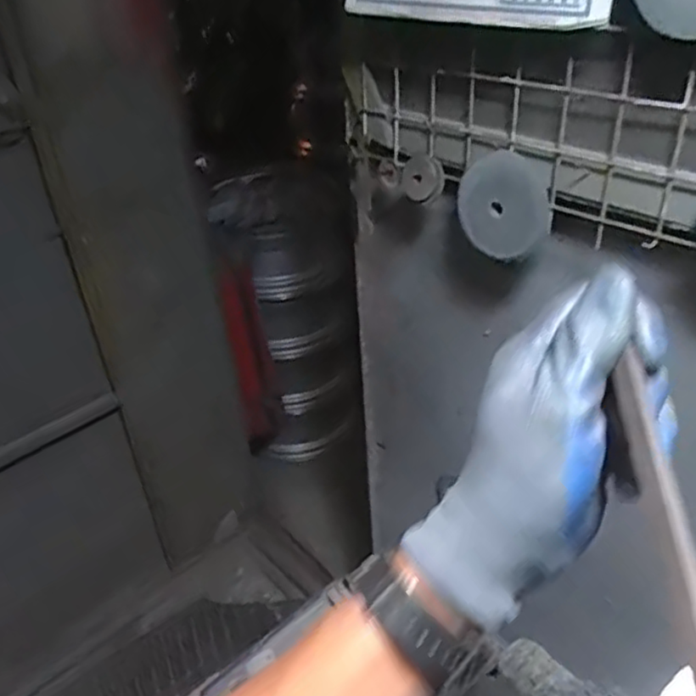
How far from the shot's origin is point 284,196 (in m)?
1.669

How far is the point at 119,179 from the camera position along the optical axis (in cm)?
129.7

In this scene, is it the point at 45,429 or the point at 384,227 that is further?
the point at 45,429

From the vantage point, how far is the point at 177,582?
5.360 ft

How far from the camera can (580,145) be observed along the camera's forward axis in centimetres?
60.9

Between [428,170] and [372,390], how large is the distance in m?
0.410

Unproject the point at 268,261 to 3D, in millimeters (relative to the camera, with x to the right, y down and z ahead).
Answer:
(-192, -211, 1636)

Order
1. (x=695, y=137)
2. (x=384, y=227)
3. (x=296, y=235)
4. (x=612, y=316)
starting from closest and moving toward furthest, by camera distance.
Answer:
(x=612, y=316)
(x=695, y=137)
(x=384, y=227)
(x=296, y=235)

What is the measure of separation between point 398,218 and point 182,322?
860mm

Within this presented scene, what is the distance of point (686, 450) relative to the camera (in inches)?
27.06

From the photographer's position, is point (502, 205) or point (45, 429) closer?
point (502, 205)

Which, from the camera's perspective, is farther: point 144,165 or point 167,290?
point 167,290

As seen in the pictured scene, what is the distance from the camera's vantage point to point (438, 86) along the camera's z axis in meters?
0.690

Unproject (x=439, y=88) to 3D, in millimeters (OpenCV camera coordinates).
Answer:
(93, -266, 691)

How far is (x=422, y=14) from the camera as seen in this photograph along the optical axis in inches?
24.20

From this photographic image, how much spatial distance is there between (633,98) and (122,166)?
995 mm

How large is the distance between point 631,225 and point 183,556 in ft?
4.518

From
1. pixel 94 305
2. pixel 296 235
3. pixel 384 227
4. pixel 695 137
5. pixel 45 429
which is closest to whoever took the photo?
pixel 695 137

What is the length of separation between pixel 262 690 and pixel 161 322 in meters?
1.350

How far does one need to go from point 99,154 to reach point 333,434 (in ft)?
3.225

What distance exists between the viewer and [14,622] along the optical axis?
1295 mm

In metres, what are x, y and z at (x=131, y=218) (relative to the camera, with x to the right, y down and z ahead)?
(-0.439, -0.262, 1.367)

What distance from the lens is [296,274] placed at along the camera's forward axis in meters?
1.685
